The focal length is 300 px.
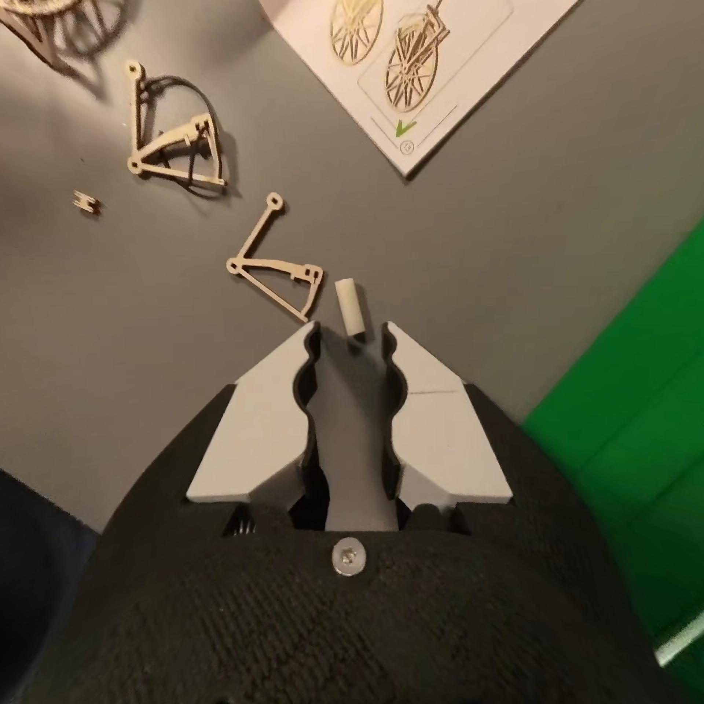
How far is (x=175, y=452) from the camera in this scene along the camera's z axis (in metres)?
0.073

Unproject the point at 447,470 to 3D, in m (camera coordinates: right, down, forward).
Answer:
(0.022, 0.027, 0.068)

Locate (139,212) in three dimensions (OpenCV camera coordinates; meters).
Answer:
(-0.108, -0.071, 0.151)

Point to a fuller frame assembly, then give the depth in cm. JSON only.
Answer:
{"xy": [175, 130], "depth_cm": 13.5}

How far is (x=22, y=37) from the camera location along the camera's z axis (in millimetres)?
126

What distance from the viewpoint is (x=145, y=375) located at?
16.8cm

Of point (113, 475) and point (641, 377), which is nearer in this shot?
point (641, 377)

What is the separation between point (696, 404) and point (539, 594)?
87 mm

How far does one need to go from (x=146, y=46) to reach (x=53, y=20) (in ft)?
0.144

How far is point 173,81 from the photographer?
0.138m

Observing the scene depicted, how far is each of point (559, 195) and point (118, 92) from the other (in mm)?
214

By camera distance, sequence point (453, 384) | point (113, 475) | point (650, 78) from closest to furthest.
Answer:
point (453, 384), point (650, 78), point (113, 475)

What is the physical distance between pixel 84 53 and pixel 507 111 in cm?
19.7

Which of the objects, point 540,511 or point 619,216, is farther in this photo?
point 619,216

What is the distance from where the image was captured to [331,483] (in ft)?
0.574

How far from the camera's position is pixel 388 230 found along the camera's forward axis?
14.6cm

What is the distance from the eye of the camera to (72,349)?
0.167 metres

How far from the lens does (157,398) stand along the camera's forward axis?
17.1 centimetres
